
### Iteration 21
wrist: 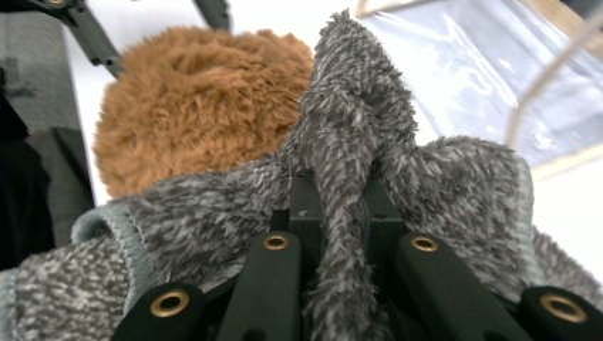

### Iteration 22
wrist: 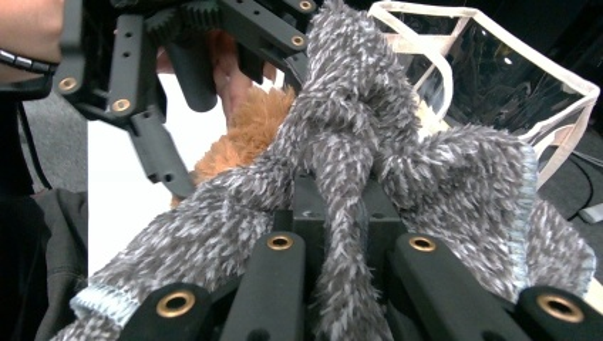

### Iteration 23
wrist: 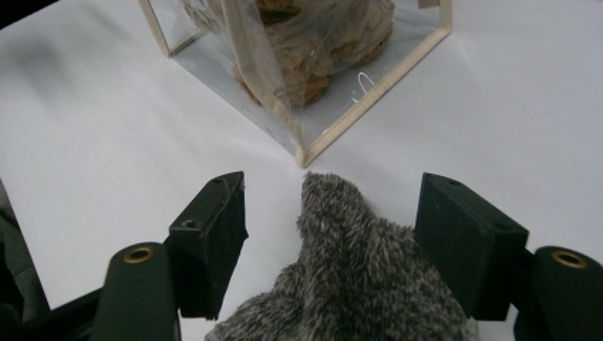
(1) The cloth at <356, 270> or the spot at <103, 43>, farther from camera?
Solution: spot at <103, 43>
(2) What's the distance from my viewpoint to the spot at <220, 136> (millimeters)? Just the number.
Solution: 282
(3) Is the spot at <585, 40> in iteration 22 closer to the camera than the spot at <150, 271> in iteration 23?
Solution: No
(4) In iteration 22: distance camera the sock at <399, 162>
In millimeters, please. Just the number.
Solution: 92
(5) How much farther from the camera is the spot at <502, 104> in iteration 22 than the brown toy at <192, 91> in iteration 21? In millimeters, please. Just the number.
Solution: 249
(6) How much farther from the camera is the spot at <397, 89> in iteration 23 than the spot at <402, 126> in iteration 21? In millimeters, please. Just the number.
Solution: 166
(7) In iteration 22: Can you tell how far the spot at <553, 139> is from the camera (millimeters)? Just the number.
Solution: 303
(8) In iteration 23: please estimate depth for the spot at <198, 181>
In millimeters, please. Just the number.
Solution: 259
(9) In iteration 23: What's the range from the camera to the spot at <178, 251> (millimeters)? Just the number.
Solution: 69
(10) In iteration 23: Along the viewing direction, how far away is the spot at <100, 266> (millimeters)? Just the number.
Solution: 231
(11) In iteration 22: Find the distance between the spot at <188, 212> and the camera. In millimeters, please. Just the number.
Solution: 86
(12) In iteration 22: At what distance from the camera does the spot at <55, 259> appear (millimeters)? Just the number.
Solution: 395
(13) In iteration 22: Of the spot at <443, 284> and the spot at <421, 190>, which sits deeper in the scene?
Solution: spot at <421, 190>
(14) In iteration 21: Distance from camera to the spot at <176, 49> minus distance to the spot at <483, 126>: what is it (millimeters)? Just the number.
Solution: -125
